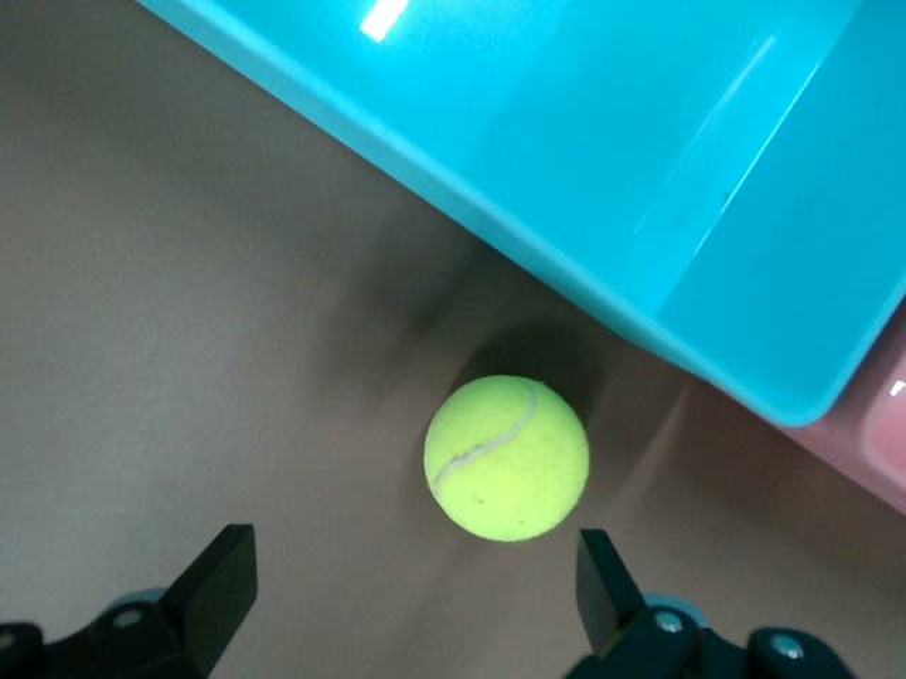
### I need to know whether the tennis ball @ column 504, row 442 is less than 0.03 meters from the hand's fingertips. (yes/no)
no

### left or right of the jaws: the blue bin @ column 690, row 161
Right, as far as I can tell.

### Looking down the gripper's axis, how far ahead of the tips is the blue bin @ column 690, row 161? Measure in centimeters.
Approx. 11.4 centimeters.

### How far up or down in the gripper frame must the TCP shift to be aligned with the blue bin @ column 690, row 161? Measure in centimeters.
Move the gripper 13.4 centimeters up.

